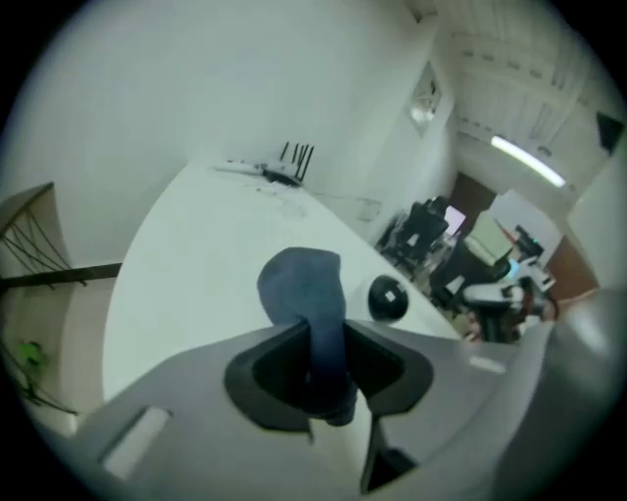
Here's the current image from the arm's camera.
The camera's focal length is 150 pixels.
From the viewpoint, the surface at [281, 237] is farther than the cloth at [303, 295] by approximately 234 millimeters.
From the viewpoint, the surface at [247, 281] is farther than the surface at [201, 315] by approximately 68 millimeters.
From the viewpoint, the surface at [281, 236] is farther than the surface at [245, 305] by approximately 159 millimeters.
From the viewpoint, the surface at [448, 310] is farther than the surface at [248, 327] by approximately 800 millimeters.
